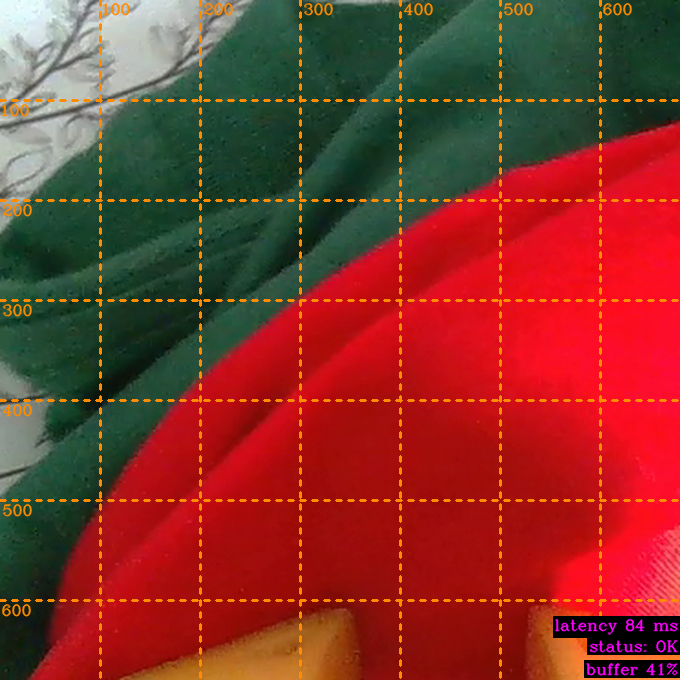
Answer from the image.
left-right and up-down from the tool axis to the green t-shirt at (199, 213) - 3.4 cm left, then 4.9 cm up
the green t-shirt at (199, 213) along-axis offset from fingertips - 3.2 cm
